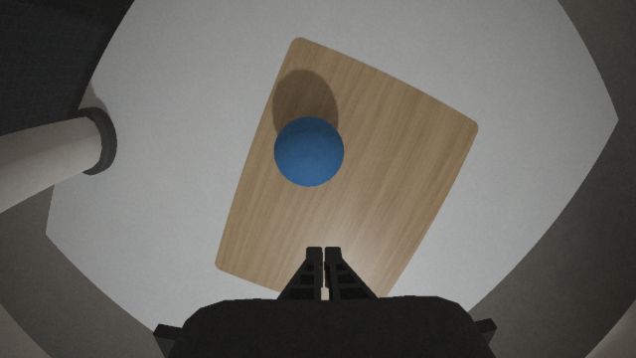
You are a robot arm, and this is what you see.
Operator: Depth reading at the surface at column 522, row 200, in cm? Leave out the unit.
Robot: 31.8
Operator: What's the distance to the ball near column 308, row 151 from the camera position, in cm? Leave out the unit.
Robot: 23.4
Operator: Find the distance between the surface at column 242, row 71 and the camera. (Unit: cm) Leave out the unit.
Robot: 27.7
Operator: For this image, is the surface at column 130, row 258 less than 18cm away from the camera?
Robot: No.
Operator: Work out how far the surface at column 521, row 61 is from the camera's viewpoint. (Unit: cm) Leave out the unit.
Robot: 26.6
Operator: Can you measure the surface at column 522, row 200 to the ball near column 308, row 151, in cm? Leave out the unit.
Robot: 30.6
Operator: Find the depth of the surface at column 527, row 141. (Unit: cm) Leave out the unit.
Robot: 29.5
